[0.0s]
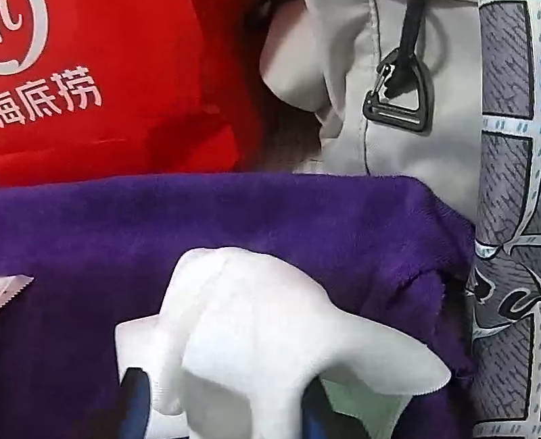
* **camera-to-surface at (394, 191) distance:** 19.3 centimeters
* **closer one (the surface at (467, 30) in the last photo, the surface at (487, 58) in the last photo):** the surface at (487, 58) in the last photo
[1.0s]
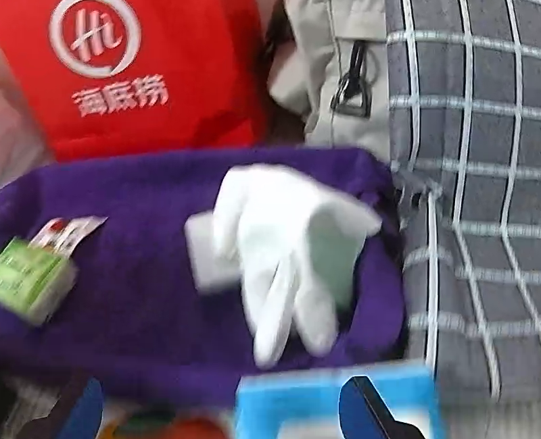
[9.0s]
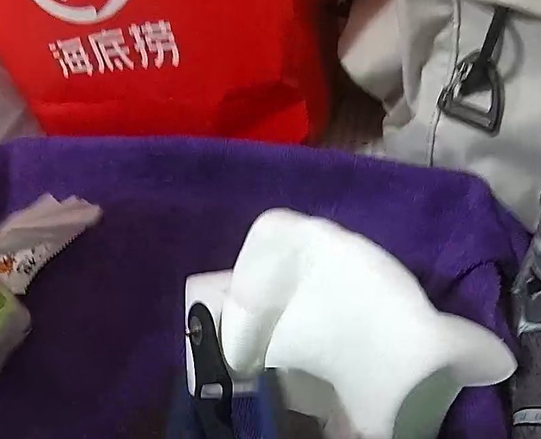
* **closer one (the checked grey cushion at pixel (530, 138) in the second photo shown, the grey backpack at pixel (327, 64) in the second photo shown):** the checked grey cushion
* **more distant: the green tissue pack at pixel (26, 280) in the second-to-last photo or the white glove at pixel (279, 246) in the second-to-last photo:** the green tissue pack
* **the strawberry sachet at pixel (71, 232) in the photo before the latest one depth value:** 33.6 centimeters
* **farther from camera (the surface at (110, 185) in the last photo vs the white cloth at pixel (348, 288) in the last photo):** the surface at (110, 185) in the last photo
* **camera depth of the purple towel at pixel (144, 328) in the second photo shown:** 26.2 centimeters
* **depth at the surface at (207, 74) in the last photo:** 22.4 centimeters
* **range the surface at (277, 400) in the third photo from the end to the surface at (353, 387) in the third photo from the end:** 2.5 centimeters
